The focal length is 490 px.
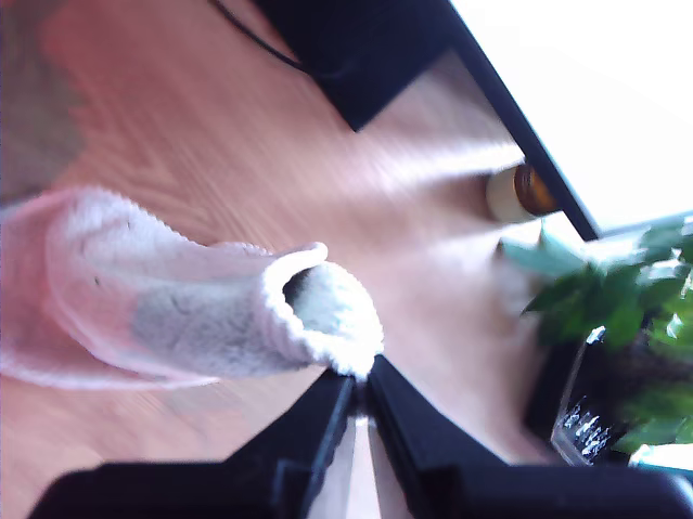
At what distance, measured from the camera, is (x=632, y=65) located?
0.990ft

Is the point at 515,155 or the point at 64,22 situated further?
the point at 515,155

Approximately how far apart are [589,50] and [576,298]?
10.18 inches

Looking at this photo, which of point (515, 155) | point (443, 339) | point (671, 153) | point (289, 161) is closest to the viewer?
point (671, 153)

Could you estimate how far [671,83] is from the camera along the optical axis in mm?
297

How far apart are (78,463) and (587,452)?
45.2 centimetres

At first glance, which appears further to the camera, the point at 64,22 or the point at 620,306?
the point at 620,306

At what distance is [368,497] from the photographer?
1.312 ft

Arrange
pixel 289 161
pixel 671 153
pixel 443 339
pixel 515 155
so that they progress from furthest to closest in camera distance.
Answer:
pixel 515 155 > pixel 443 339 > pixel 289 161 > pixel 671 153

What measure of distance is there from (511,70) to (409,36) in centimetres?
14.9

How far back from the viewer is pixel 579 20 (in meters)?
0.30

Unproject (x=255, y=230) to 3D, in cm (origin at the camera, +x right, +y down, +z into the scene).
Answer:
(-7.0, -2.2, 37.8)

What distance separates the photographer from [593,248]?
0.56 m

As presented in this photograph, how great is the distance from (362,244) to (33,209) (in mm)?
239

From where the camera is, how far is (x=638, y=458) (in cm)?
51.1

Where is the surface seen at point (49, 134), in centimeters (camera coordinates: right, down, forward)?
(-18.9, -7.9, 31.7)

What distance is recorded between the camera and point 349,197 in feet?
1.39

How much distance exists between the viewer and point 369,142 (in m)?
0.44

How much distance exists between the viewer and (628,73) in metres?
0.31

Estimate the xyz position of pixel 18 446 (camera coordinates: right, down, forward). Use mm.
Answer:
(-192, 110, 290)

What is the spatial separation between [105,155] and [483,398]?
1.261 ft

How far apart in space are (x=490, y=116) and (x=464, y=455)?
0.50 meters

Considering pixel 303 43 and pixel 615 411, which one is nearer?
pixel 303 43
